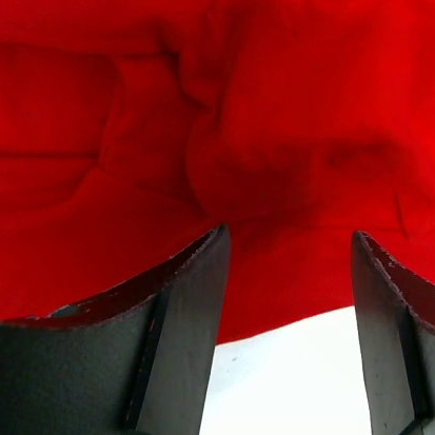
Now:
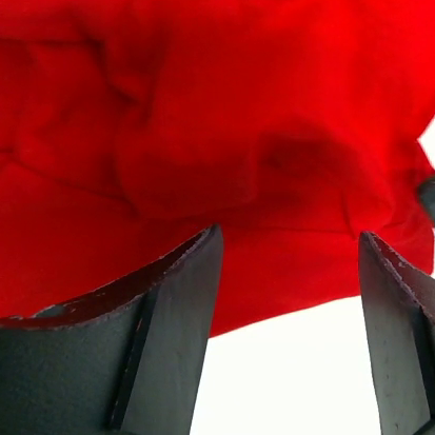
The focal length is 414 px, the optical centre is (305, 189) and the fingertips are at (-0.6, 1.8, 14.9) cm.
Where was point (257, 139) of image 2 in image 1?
[319, 142]
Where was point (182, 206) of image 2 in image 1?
[247, 207]
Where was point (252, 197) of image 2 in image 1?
[313, 198]
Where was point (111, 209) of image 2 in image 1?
[181, 210]
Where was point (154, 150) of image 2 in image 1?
[223, 154]
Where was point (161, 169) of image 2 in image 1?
[229, 172]
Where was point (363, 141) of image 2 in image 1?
[422, 143]
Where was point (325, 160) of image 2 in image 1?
[384, 161]
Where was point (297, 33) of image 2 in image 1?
[359, 35]
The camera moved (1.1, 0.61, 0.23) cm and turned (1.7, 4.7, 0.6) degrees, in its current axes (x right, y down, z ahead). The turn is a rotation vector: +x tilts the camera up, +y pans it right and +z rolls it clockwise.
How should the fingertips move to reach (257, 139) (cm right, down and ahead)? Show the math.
Same point in image 1: (319, 142)
Lens distortion: small
With the camera's turn undone = (319, 142) rotated by (-1.7, -4.7, -0.6) degrees = (285, 154)
Disparity in x = 285 - 257 = 28 px
Pixels from centre = 285 - 305 = -20 px
Depth = (focal length · move right - pixels from centre · move ahead) / disparity = (414 · 1.1 - (-20) · 0.23) / 28 = (455.4 - (-4.6)) / 28 = 460 / 28 = 16.4 cm
Right of the camera = (x - centre x) · depth / focal length = (257 - 305) · 16.4 / 414 = -1.9 cm
Down from the camera = (y - centre y) · depth / focal length = (139 - 189) · 16.4 / 414 = -2.0 cm
From the fingertips = (right, down, depth) - fingertips = (-1.9, -2.0, 16.4) - (-0.6, 1.8, 14.9) = (-1.3, -3.8, 1.5) cm
Between the fingers? no
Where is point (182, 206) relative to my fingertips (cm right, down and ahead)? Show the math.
Same point in image 1: (247, 207)
Lens distortion: small
With the camera's turn undone = (247, 207) rotated by (-1.7, -4.7, -0.6) degrees = (212, 220)
Disparity in x = 212 - 182 = 30 px
Pixels from centre = 212 - 305 = -93 px
Depth = (focal length · move right - pixels from centre · move ahead) / disparity = (414 · 1.1 - (-93) · 0.23) / 30 = (455.4 - (-21.39)) / 30 = 476.79 / 30 = 15.9 cm
Right of the camera = (x - centre x) · depth / focal length = (182 - 305) · 15.9 / 414 = -4.7 cm
Down from the camera = (y - centre y) · depth / focal length = (206 - 189) · 15.9 / 414 = 0.7 cm
From the fingertips = (right, down, depth) - fingertips = (-4.7, 0.7, 15.9) - (-0.6, 1.8, 14.9) = (-4.1, -1.1, 1.0) cm
Between the fingers? maybe
